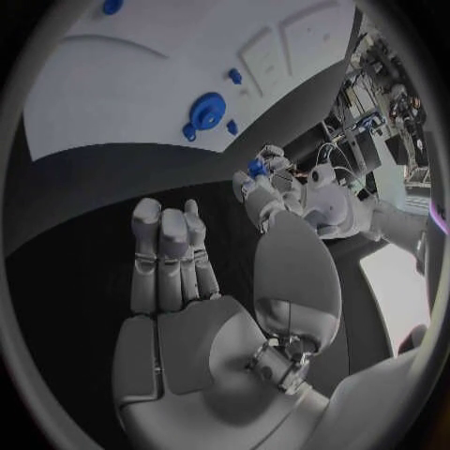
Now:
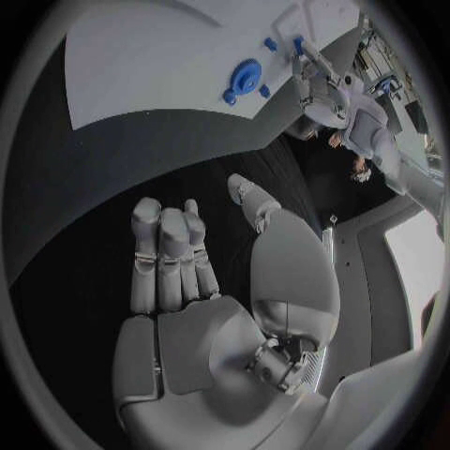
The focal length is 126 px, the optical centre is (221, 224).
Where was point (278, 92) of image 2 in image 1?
[250, 128]
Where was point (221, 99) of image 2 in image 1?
[181, 134]
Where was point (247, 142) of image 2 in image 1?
[219, 175]
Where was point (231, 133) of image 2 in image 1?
[198, 166]
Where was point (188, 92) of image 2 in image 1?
[142, 127]
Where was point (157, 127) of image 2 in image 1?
[112, 158]
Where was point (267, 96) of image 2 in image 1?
[235, 132]
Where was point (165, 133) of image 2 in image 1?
[122, 164]
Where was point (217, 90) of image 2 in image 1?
[176, 125]
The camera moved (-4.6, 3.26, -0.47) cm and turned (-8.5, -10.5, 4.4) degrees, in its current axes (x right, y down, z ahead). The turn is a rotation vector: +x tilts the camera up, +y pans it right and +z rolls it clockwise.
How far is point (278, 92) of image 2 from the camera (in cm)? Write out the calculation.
In image 1: (250, 128)
Lens distortion: too large to triangulate
Depth by eye ≈ 25.0 cm
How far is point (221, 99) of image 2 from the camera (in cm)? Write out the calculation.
In image 1: (181, 134)
Lens distortion: too large to triangulate
Depth by eye ≈ 19.1 cm
